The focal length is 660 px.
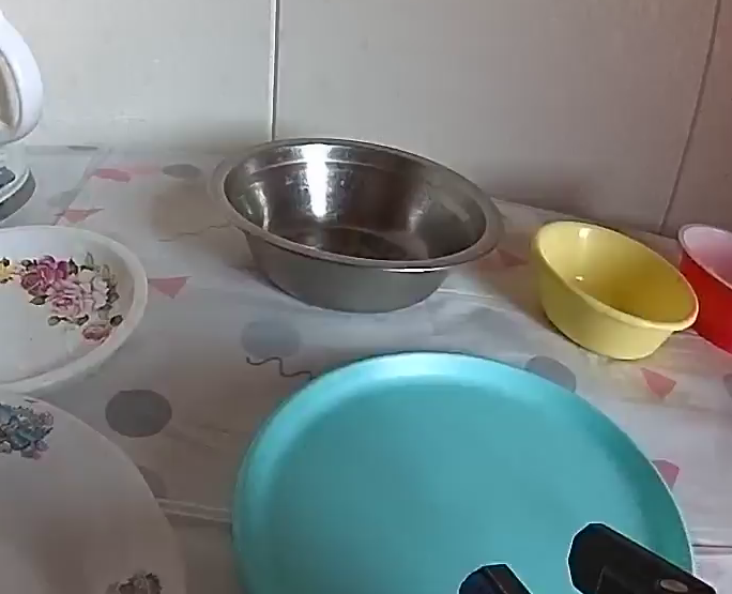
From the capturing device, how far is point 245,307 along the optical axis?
1.189ft

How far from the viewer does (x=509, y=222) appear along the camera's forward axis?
0.522 meters

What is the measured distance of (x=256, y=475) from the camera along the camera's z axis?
25.3 cm

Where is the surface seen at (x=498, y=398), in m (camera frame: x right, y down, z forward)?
(0.069, 0.050, 0.330)

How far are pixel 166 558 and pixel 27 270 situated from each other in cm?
24.0

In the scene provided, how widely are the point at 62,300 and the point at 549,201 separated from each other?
0.438 meters

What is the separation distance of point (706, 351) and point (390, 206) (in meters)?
0.245

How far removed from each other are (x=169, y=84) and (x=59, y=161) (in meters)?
0.113

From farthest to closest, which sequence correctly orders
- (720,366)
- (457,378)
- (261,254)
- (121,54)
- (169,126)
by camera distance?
(169,126) → (121,54) → (720,366) → (261,254) → (457,378)

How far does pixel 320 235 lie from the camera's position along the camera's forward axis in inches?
17.53

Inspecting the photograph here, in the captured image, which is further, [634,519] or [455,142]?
[455,142]

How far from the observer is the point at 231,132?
53.4cm

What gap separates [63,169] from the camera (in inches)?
18.98

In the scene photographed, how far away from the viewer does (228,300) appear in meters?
0.364

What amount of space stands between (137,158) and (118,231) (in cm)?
12.8

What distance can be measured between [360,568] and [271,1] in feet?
1.375

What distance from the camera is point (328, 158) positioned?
1.491 ft

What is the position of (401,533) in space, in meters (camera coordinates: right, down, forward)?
(0.017, 0.092, 0.251)

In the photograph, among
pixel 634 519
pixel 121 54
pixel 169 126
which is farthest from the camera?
pixel 169 126

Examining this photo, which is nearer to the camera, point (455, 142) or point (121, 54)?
point (121, 54)

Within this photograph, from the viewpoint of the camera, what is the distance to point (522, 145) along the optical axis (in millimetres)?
565

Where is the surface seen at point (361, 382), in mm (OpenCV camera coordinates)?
(-2, 41, 315)

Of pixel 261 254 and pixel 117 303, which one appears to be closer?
pixel 117 303
